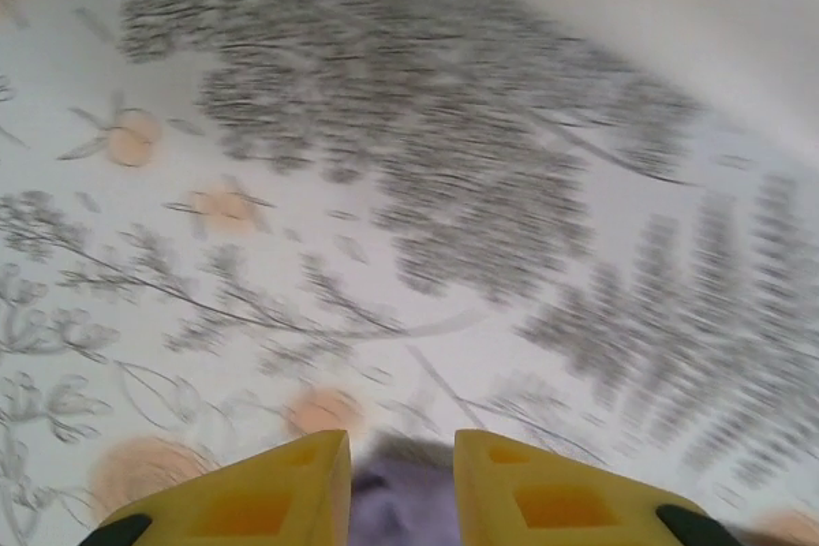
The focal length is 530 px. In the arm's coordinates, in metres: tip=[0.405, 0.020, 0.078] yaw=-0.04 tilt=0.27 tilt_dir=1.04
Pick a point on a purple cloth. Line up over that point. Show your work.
Purple cloth: at (406, 543)
Spot straight below the gripper: (374, 333)
Gap right in the image ≈ 0.007 m
Gap up in the image ≈ -0.068 m
Image right, in the arm's axes = (cos(yaw), sin(yaw)) = (cos(-0.04), sin(-0.04)) = (0.999, -0.040)
Image up, in the arm's axes = (-sin(yaw), cos(yaw)) = (0.040, 0.999)
Move = gap right × image right + gap up × image up = 0.007 × (0.999, -0.040) + (-0.068) × (0.040, 0.999) = (0.004, -0.068) m
New position = tip + move = (0.405, 0.020) + (0.004, -0.068) = (0.409, -0.048) m
Distance to move = √(0.004² + (-0.068)²) = 0.068 m
Lined up before moving (within 0.02 m)? 0.068 ≥ 0.02, so no
